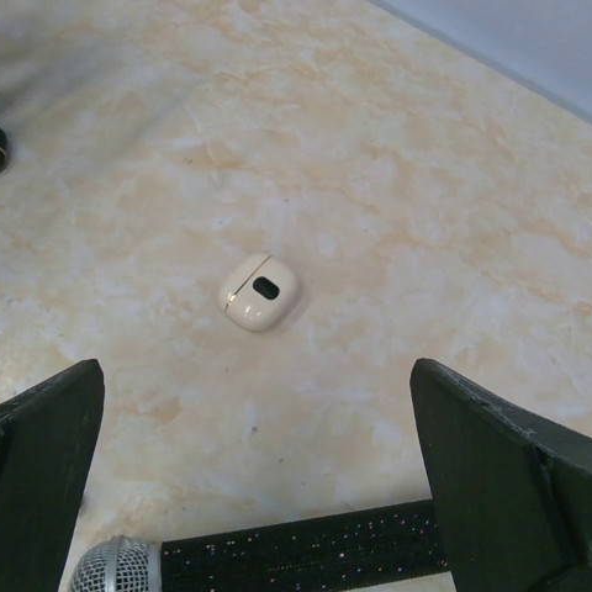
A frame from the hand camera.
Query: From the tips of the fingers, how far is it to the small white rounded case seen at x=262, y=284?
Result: Approx. 8.5 in
